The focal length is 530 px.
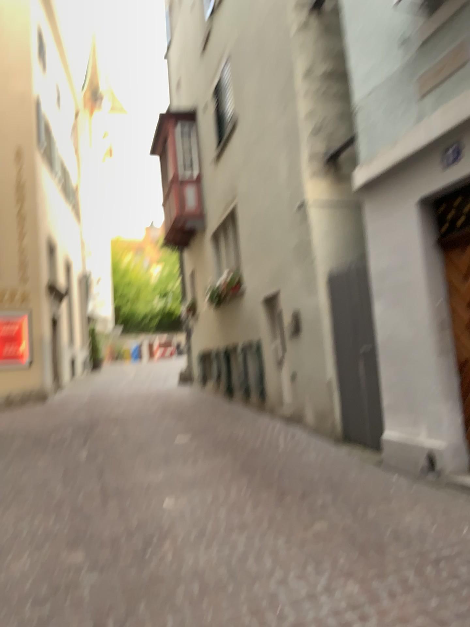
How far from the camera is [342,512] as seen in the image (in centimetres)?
391

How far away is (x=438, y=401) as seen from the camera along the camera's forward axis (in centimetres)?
445

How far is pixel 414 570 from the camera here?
9.64 ft

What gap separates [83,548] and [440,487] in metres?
2.80

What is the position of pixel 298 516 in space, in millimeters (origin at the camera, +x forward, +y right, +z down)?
(3891, 462, 1509)

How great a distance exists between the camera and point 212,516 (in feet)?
13.3

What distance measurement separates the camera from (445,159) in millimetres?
4266

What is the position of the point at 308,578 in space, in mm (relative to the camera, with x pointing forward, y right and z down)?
(2965, 407, 1493)

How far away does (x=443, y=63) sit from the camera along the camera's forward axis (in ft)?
13.8

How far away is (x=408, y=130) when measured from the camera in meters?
4.55

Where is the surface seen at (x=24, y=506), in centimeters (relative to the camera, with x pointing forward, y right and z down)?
(450, -180, 166)

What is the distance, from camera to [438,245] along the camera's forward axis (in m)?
4.55

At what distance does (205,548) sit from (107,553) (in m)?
0.66

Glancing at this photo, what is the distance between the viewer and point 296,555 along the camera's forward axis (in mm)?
3250
